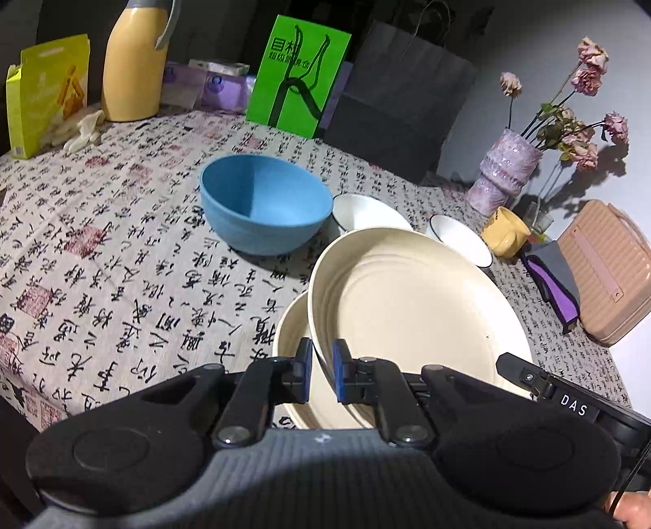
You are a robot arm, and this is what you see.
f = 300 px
Query: Figure out the depth difference between the calligraphy-print tablecloth located at (122,261) and the closer point at (385,492)
(Unit: cm) Return JSON.
Result: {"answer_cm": 23.1}
Query: Is the cream plate located at (411,309) nearer to the camera than the blue bowl located at (265,204), or the other way round? Return JSON.
Result: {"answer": "cream plate"}
Query: Could you estimate how far the point at (546,313) is from the camera, in cm? Return JSON.
Result: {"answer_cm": 51.1}
